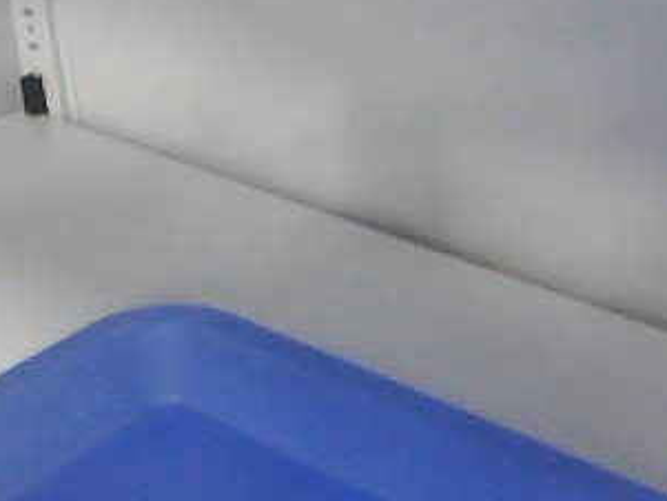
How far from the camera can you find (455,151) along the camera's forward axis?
495mm

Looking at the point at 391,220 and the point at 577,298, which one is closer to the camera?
the point at 577,298

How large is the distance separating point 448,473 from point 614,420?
0.090m

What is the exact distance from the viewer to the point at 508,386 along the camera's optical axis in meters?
0.411

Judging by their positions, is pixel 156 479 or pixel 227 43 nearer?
pixel 156 479

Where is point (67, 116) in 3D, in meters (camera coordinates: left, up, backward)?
(0.157, 0.079, -0.666)

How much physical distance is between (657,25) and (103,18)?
31.9 cm

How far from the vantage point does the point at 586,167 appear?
1.493ft

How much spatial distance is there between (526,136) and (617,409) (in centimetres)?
12.9

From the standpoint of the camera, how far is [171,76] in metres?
0.595

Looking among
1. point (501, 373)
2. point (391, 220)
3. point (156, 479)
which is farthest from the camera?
point (391, 220)

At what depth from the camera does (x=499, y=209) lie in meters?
0.490

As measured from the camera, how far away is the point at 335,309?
0.462 meters

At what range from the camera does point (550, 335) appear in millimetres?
444

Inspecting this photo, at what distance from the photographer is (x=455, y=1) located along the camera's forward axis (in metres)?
0.466

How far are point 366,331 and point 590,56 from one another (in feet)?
0.462

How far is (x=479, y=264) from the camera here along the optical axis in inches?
20.04

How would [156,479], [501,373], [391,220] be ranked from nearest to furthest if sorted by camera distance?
[156,479] < [501,373] < [391,220]

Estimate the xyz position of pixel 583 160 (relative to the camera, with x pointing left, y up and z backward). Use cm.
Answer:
(-10.4, 3.7, -45.5)

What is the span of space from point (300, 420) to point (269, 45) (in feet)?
0.778

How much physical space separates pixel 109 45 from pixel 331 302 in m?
0.237

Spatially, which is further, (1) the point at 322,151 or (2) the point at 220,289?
(1) the point at 322,151

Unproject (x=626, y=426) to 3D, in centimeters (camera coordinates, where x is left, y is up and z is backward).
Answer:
(-10.6, -6.4, -39.1)
